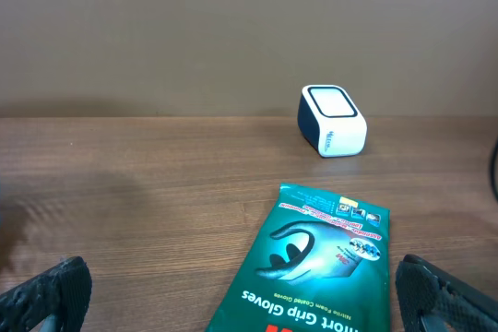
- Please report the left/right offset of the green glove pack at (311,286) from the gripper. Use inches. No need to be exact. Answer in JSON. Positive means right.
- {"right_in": 2}
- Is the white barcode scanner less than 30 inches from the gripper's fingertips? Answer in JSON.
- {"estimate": true}
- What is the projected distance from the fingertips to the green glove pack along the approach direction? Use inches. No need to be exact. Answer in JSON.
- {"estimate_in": 5}
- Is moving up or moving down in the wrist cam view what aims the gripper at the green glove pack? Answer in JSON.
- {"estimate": "down"}
